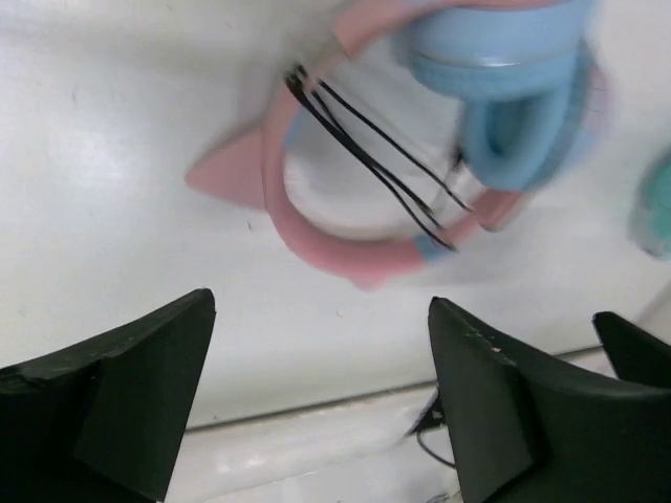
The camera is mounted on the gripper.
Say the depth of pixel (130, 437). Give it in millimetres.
Close to 93 millimetres.
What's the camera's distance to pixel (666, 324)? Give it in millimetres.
Pixel (666, 324) sits about 633 millimetres away.
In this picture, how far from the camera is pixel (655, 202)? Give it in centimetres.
That's 40.5 centimetres.
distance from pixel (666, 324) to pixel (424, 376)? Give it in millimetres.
roughly 437 millimetres
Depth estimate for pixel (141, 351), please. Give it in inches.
The depth is 3.8 inches.
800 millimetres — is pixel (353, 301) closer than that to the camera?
Yes.
